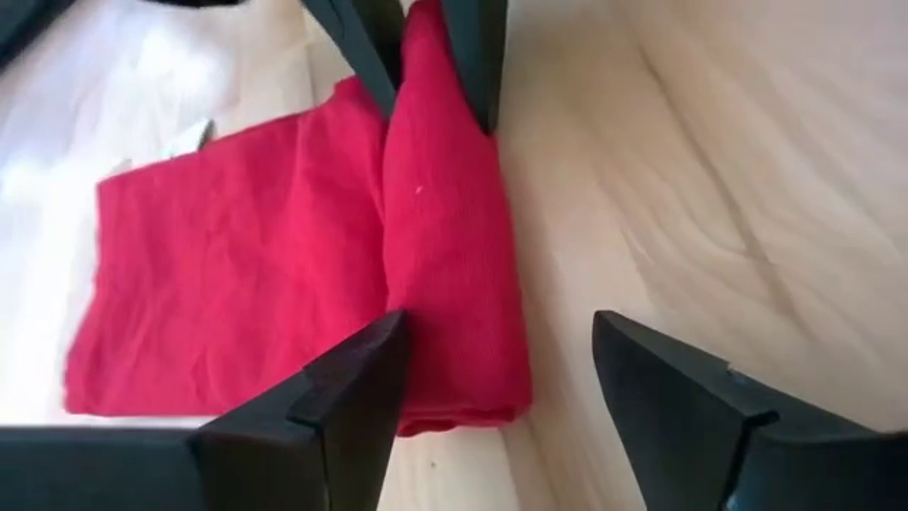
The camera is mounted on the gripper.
Q: From the camera's perspective on the wrist, up or down to point at the red cloth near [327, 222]? Reply in plain English.
A: In the wrist camera image, pointing straight at the red cloth requires the gripper to move up.
Q: Left or right of the claw is the red cloth? Reply in plain English.
A: To grasp the red cloth, the jaws have to slide left.
